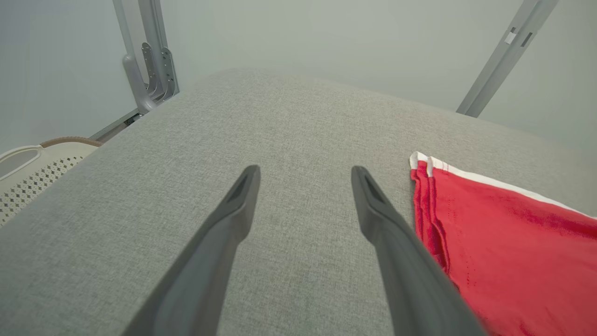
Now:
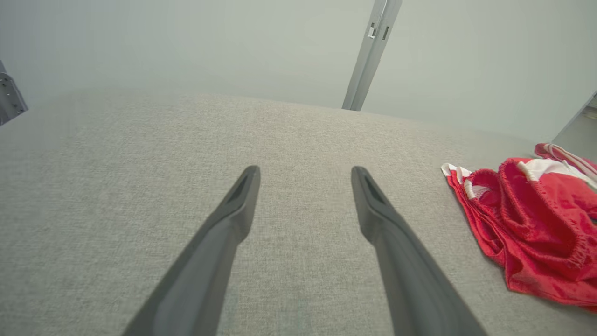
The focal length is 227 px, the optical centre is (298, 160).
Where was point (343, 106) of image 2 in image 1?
[458, 109]
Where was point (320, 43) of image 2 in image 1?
[447, 44]
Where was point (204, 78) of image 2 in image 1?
[320, 70]
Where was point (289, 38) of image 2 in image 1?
[415, 36]
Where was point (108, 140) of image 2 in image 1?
[277, 113]
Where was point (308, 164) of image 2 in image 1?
[456, 164]
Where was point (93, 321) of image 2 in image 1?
[301, 253]
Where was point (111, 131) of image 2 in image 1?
[277, 106]
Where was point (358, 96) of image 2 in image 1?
[479, 101]
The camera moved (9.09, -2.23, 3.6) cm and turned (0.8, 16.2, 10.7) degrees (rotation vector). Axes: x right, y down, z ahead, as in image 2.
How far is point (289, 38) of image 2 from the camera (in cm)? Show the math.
Same point in image 1: (415, 36)
Lens distortion: small
Corrected for the turn = (415, 36) rotated by (-0.8, -16.2, -10.7) degrees = (321, 38)
Shift in x = 321 - 289 = 32 px
Pixels from centre = 321 - 298 = 23 px
Depth = (focal length · move right - pixels from centre · move ahead) / shift = (227 · 9.09 - 23 · 3.6) / 32 = (2063.43 - 82.8) / 32 = 1980.63 / 32 = 61.9 cm
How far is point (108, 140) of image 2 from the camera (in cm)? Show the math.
Same point in image 1: (277, 113)
Lens distortion: too large to triangulate
Estimated depth ≈ 24.7 cm
